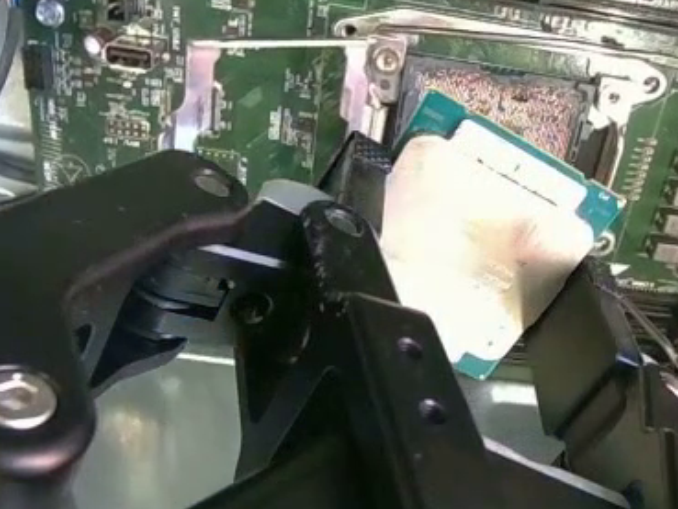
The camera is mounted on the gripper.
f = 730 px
From the camera's viewpoint, the farther of the spot at pixel <519, 32> and the spot at pixel <463, 449> is the spot at pixel <519, 32>.
Checking the spot at pixel <22, 180> against the spot at pixel <394, 177>, the farther from the camera turns out to be the spot at pixel <22, 180>.
The depth at the spot at pixel <89, 197> is 9.5 centimetres.
The spot at pixel <458, 322> appears at a camera distance of 15.3 centimetres.
Taking depth into account, the spot at pixel <394, 177> and the spot at pixel <89, 197> are 6.1 centimetres apart.
